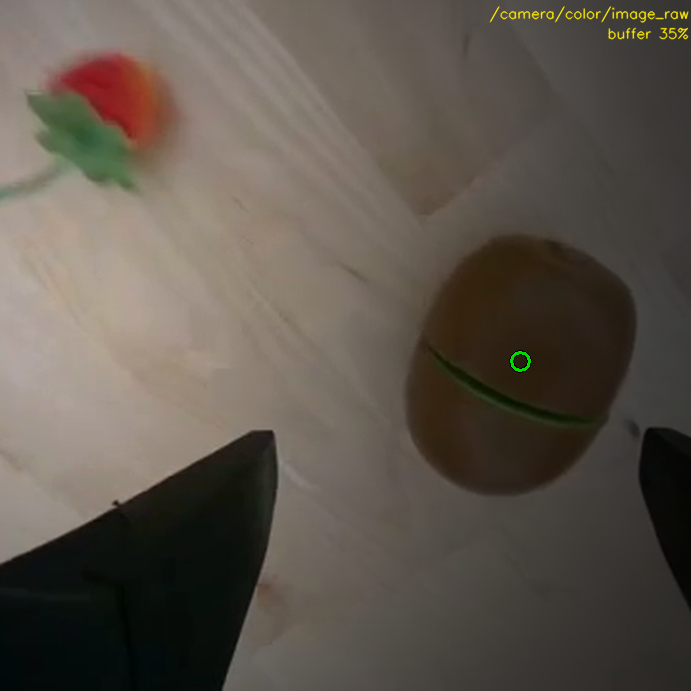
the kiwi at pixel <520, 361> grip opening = 5 cm
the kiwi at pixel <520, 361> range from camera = 16 cm
